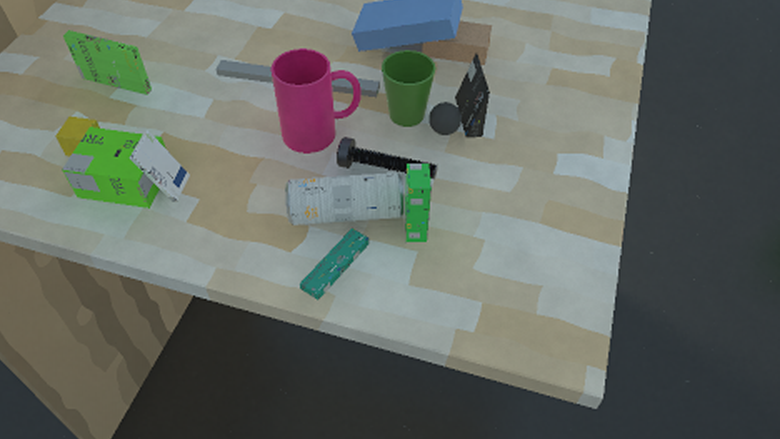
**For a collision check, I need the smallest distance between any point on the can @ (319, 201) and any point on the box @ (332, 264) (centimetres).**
1cm

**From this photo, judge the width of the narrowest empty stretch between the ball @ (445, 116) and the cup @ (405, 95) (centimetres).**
1cm

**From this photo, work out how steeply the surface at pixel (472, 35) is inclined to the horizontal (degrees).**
1 deg

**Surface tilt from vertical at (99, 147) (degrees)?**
90 deg

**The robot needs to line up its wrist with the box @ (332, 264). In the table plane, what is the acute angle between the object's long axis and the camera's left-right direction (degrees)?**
55 deg

